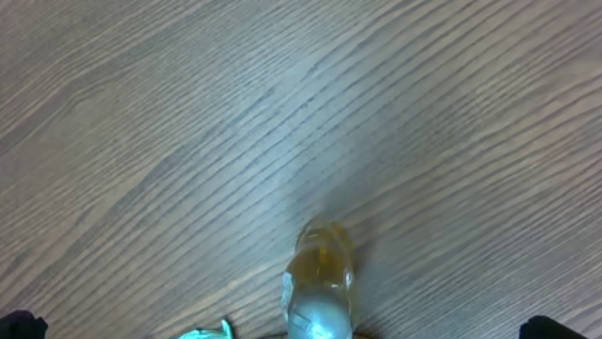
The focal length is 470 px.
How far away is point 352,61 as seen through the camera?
0.386m

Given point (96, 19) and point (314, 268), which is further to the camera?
point (96, 19)

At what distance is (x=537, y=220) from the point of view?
37.9 cm

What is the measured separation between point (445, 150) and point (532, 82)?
0.087 meters

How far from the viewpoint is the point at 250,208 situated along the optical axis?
396 millimetres

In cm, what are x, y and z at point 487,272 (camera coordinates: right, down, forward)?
(15.1, 8.3, 38.4)

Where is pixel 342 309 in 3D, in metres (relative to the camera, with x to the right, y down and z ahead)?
(0.020, 0.068, 0.231)

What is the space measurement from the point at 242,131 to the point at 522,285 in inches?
10.25

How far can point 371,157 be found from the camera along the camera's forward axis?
388 millimetres

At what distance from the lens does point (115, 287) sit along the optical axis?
0.407 m

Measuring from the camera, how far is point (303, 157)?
0.392m

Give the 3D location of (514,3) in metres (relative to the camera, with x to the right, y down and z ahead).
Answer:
(0.169, -0.132, 0.375)

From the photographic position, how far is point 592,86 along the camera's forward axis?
373 millimetres

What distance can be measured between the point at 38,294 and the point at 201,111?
0.219 m

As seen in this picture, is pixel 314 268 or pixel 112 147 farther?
pixel 112 147

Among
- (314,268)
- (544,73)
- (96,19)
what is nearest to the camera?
(314,268)

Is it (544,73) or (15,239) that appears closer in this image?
(544,73)

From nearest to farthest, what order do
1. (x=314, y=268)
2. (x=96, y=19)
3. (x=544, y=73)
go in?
(x=314, y=268), (x=544, y=73), (x=96, y=19)

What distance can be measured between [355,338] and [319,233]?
0.100 metres

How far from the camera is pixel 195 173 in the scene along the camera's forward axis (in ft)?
1.308

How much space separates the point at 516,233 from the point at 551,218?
29 millimetres

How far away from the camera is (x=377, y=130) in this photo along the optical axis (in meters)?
0.387

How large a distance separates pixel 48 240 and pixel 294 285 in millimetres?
273
